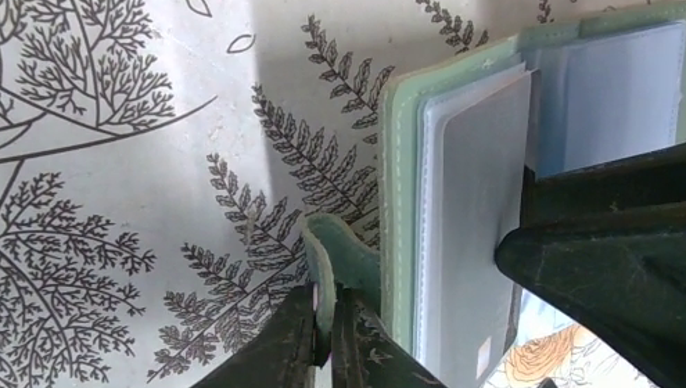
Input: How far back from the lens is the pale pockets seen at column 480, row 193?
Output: 5.4 inches
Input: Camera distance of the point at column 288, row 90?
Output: 5.4 inches
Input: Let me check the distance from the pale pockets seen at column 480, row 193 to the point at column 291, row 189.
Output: 1.7 inches
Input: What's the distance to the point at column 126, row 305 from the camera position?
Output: 5.1 inches
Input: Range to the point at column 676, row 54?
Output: 7.9 inches
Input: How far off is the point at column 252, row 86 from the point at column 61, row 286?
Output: 2.3 inches
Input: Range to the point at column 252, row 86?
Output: 5.2 inches
